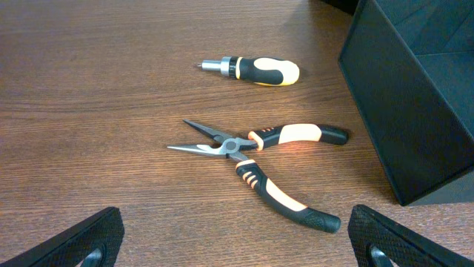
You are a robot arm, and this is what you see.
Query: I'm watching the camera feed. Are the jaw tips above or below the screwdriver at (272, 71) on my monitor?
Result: Below
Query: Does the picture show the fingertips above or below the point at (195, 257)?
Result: Above
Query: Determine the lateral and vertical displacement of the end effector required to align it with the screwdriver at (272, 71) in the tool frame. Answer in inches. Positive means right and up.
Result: 1.4, 0.8
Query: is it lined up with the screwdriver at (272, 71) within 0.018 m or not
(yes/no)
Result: No
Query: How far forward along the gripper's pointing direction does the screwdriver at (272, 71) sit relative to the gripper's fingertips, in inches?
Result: 7.2
